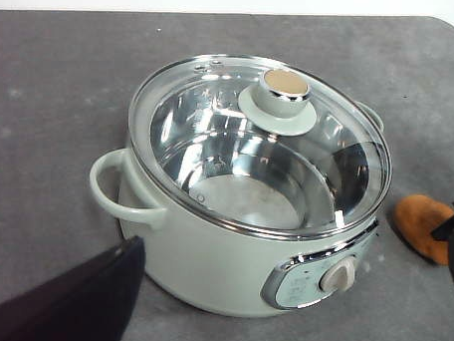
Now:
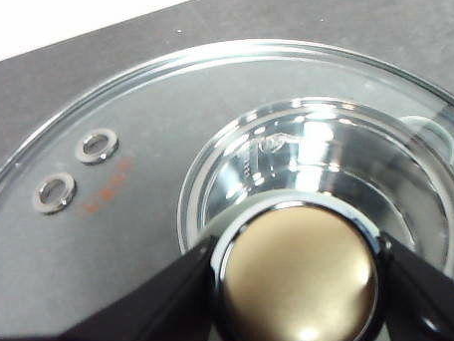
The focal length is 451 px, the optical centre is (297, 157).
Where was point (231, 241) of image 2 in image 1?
moved
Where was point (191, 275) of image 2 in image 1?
on the gripper
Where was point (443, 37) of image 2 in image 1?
[385, 90]
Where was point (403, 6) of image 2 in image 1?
[356, 62]
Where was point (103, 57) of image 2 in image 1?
[83, 29]
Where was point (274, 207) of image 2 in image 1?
moved
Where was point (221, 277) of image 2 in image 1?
moved
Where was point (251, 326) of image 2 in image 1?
moved
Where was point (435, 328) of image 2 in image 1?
on the gripper
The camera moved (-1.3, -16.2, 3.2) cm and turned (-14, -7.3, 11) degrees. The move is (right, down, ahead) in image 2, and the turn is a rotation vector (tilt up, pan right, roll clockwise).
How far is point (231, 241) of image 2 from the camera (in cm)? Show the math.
Match in image 1: it moved, so can't triangulate
Depth ≈ 10.9 cm
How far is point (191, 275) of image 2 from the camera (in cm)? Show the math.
Match in image 1: it moves with the camera, so can't triangulate
Depth ≈ 10.3 cm
